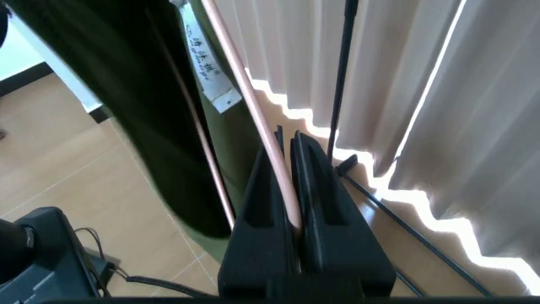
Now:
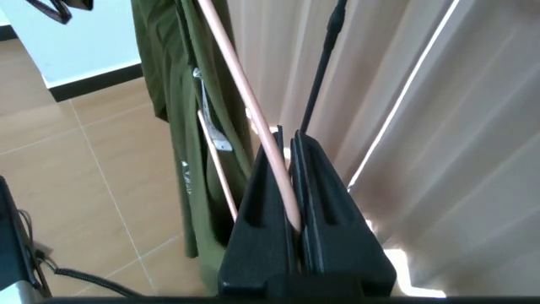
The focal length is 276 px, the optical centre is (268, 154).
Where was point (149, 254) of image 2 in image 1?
[206, 254]
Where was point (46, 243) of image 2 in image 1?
[114, 255]
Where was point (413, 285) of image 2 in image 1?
[483, 253]
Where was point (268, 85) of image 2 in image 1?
[292, 68]
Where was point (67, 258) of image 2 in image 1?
[134, 266]
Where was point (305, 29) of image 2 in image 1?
[321, 1]
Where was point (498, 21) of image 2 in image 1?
out of view
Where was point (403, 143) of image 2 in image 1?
[452, 104]
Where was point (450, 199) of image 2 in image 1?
[518, 158]
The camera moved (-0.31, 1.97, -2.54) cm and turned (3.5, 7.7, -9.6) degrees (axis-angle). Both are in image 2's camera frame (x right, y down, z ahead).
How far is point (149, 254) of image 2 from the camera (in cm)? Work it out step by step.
In image 1: (206, 254)
Lens distortion: small
With the camera's turn undone = (206, 254) rotated by (-3.5, -7.7, 9.6) degrees = (145, 263)
Shift in y = 263 - 254 = 9 px, too small to triangulate
Depth by eye: about 103.1 cm
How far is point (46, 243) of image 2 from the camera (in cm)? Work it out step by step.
In image 1: (114, 255)
Lens distortion: small
With the camera's turn undone = (114, 255) rotated by (-3.5, -7.7, 9.6) degrees = (38, 251)
Shift in x = 38 - 46 = -8 px, too small to triangulate
Depth by eye: about 103.7 cm
